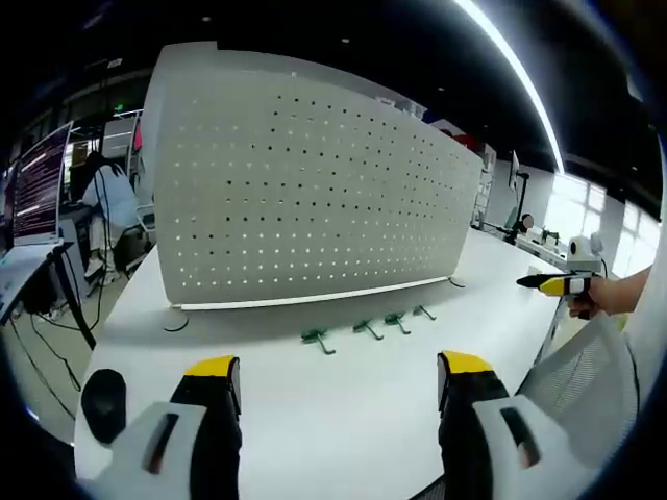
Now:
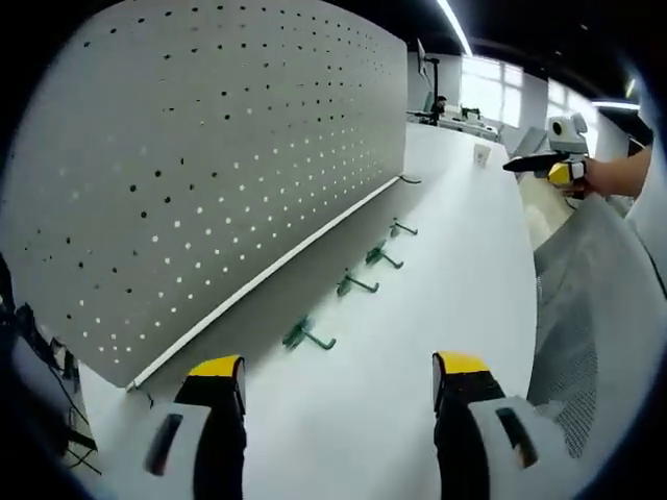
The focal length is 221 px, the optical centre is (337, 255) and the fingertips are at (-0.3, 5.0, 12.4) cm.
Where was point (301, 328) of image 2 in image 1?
[318, 335]
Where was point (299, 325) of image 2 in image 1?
[318, 332]
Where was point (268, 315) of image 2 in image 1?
[297, 320]
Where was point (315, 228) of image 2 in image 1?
[354, 288]
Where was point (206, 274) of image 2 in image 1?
[262, 275]
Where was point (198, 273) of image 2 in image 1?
[258, 271]
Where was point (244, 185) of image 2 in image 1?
[313, 234]
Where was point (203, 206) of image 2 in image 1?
[280, 234]
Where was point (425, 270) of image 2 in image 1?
[425, 343]
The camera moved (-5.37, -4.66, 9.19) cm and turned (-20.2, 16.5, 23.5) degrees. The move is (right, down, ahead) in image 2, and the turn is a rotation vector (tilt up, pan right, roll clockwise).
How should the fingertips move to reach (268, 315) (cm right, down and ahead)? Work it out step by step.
Same point in image 1: (297, 320)
Lens distortion: small
Without the rotation = (297, 320) rotated by (20.2, -16.5, -23.5) degrees = (246, 268)
Parallax in y = 268 - 315 = -47 px
Pixels from centre = 268 - 255 = 13 px
Depth = (focal length × move down - pixels from centre × move ahead) / parallax = (221 × (-4.66) - 13 × 9.19) / (-47) = (-1029.86 - 119.47) / (-47) = -1149.33 / (-47) = 24.5 cm
Right of the camera ≈ -8.1 cm
Down from the camera ≈ 7.1 cm
From the fingertips = (right, down, depth) - fingertips = (-8.1, 7.1, 24.5) - (-0.3, 5.0, 12.4) = (-7.8, 2.1, 12.1) cm
Between the fingers? no
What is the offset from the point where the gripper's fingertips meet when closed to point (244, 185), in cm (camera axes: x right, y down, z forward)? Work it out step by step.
Same point in image 1: (313, 234)
Lens distortion: too large to triangulate
Depth by eye ≈ 20.9 cm
Right of the camera ≈ -9.7 cm
Down from the camera ≈ -7.2 cm
From the fingertips = (right, down, depth) - fingertips = (-9.7, -7.2, 20.9) - (-0.3, 5.0, 12.4) = (-9.4, -12.2, 8.5) cm
Between the fingers? no
